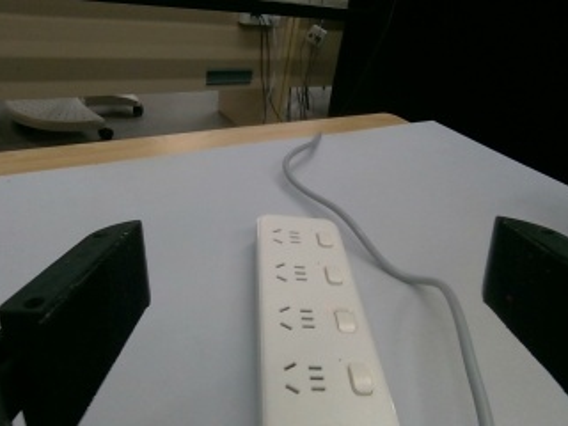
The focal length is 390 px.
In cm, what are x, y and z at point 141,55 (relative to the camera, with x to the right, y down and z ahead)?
(-52.1, -57.2, 138.5)

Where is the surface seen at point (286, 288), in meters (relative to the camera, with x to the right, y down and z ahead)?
(0.002, 0.052, 0.266)

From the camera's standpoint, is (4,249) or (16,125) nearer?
(4,249)

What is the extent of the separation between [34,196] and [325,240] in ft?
0.887

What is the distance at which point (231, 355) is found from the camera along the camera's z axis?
0.809 feet

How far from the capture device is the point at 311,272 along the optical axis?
283 mm

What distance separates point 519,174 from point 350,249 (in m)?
0.373

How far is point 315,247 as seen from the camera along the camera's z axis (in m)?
0.308

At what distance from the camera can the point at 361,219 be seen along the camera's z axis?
15.98 inches

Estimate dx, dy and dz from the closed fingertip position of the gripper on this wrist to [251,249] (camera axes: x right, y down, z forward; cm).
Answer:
(-3.6, 2.4, 22.5)

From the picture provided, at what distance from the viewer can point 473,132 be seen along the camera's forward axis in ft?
3.954

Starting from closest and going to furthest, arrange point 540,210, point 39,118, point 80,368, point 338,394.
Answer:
point 80,368, point 338,394, point 540,210, point 39,118

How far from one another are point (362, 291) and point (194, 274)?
0.136m

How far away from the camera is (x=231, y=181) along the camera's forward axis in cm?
43.0

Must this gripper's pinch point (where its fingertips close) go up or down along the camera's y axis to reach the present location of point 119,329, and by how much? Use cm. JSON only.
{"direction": "down", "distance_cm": 1.8}

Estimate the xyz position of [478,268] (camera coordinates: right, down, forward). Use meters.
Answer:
(0.183, 0.053, 0.366)

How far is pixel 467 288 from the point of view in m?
0.341

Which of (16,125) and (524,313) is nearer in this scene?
(524,313)

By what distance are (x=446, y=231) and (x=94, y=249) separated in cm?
39.5

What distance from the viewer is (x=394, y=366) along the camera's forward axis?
26.0 centimetres

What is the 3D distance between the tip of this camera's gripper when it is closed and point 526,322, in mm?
57

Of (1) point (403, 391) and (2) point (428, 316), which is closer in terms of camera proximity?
(1) point (403, 391)

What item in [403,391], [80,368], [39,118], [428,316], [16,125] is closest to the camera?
[80,368]

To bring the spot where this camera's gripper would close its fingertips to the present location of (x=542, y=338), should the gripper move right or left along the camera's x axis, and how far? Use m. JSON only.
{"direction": "right", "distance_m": 0.047}

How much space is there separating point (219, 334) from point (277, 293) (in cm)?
4.8

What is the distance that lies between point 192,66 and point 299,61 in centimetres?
50.0

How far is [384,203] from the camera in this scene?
44.3cm
